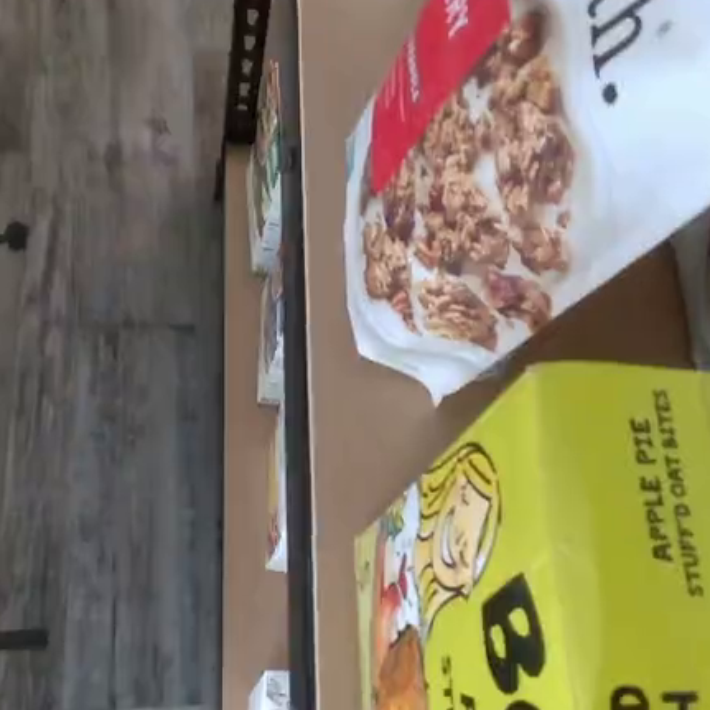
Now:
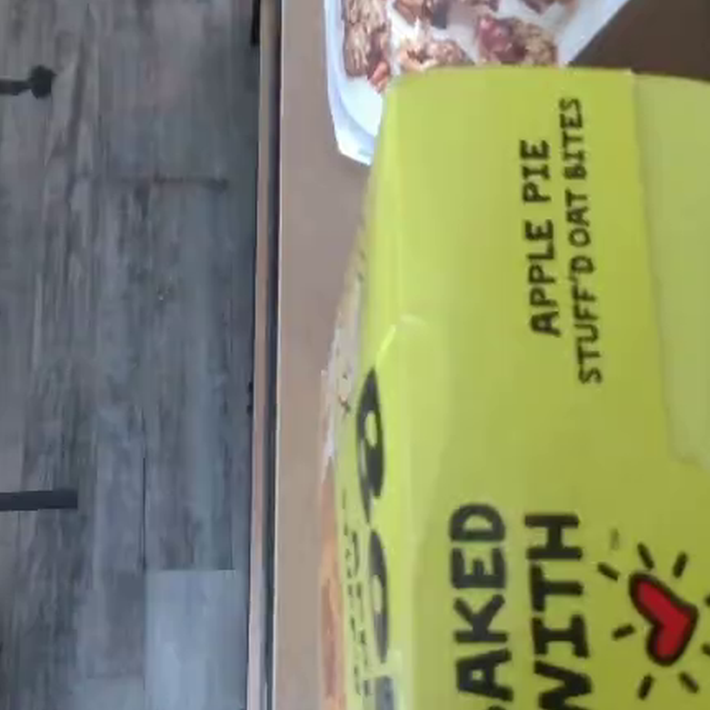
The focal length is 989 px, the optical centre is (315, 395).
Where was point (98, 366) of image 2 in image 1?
[69, 505]
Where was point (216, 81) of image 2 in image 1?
[182, 234]
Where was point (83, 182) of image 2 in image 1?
[56, 327]
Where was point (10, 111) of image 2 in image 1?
out of view
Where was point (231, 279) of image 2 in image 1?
[198, 418]
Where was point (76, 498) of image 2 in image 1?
[46, 637]
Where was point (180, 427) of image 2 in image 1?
[149, 563]
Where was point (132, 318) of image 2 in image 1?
[103, 457]
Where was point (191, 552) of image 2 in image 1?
[161, 689]
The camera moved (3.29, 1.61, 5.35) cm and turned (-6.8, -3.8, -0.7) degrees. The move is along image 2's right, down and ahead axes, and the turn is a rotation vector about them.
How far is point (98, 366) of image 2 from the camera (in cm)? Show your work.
Match in image 1: (69, 505)
Lens distortion: small
Corrected for the turn = (69, 505) rotated by (6.8, 3.8, 0.7) degrees = (138, 384)
Parallax in x = 138 - 98 = 40 px
Pixels from centre = 138 - 315 = -177 px
Depth = (focal length * move right - pixels from centre * move ahead) / parallax = (989 * 3.29 - (-177) * 5.35) / 40 = (3253.81 - (-946.95)) / 40 = 4200.76 / 40 = 105.0 cm
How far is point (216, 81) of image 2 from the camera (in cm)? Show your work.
Match in image 1: (182, 234)
Lens distortion: small
Corrected for the turn = (182, 234) rotated by (6.8, 3.8, 0.7) degrees = (248, 111)
Parallax in x = 248 - 216 = 32 px
Pixels from centre = 248 - 315 = -67 px
Depth = (focal length * move right - pixels from centre * move ahead) / parallax = (989 * 3.29 - (-67) * 5.35) / 32 = (3253.81 - (-358.45)) / 32 = 3612.26 / 32 = 112.9 cm
